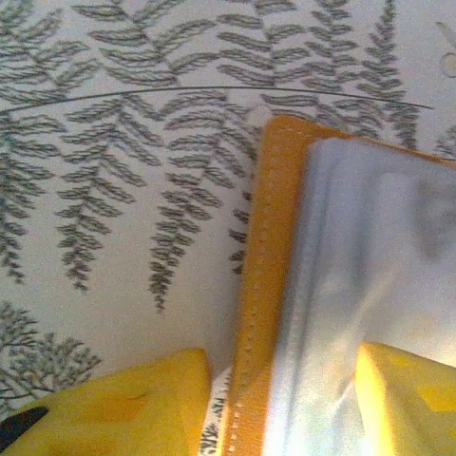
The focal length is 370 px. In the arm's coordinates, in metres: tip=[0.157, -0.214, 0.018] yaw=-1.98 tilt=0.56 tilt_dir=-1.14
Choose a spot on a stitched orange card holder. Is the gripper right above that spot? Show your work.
Stitched orange card holder: pixel (252, 285)
Where the gripper would land: (281, 364)
Error right in the image ~ -0.005 m
Error up in the image ~ 0.020 m
Image right, in the arm's axes = (cos(yaw), sin(yaw)) = (cos(-1.98), sin(-1.98)) = (-0.398, -0.917)
Image up, in the arm's axes = (-sin(yaw), cos(yaw)) = (0.917, -0.398)
Move = error right * image right + error up * image up = -0.005 * (-0.398, -0.917) + 0.020 * (0.917, -0.398) = (0.020, -0.003) m
Goal = tip + move = (0.157, -0.214) + (0.020, -0.003) = (0.177, -0.217) m
Distance to move = sqrt(0.020**2 + (-0.003)**2) = 0.02022 m
Lined up (within 0.02 m)? 0.02022 >= 0.02, so no
